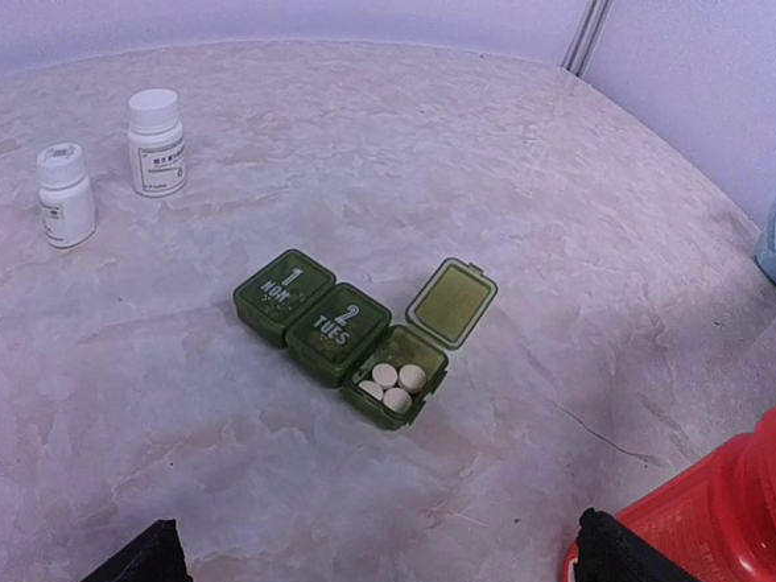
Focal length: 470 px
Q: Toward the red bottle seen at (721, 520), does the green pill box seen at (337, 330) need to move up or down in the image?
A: down
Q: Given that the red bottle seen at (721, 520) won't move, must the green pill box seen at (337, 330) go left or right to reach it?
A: right
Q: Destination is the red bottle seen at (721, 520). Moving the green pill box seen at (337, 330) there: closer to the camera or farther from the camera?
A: closer
